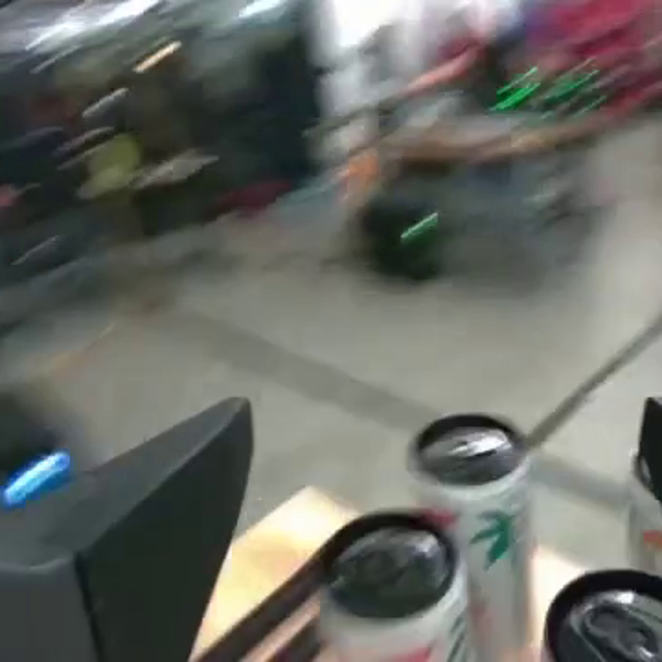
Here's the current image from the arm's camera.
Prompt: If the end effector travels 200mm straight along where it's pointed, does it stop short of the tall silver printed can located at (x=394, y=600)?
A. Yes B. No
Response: B. No

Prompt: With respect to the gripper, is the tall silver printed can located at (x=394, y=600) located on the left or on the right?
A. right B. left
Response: B. left

